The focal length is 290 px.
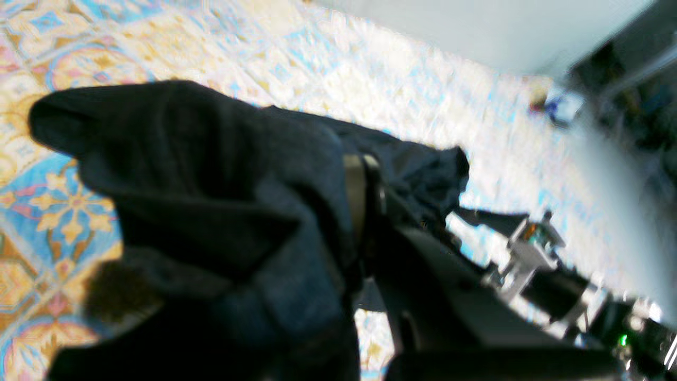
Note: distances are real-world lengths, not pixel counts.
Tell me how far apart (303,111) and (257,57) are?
0.10 metres

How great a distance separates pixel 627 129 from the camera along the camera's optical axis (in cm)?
106.1

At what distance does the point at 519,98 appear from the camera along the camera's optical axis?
2.499 feet

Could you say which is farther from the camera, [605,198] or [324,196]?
[605,198]

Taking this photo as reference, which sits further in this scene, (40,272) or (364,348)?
(364,348)

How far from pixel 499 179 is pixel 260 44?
0.47m

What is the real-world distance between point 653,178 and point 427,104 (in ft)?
3.49

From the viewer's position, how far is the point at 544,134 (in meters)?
0.74

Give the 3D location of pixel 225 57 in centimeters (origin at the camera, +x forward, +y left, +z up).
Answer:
(36.0, 14.9, 17.0)

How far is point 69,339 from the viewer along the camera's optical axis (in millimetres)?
191

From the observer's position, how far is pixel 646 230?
2.548 feet

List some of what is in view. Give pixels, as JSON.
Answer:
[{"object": "t-shirt", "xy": [222, 211]}]

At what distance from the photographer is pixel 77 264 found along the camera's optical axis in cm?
21.1

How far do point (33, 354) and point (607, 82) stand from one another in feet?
5.97

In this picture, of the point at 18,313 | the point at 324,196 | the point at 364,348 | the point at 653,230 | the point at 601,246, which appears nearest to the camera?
the point at 324,196

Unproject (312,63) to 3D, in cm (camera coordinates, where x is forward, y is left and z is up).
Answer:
(43.4, 4.6, 19.6)

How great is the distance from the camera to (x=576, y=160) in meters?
0.76

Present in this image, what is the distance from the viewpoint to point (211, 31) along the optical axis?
36.8 centimetres
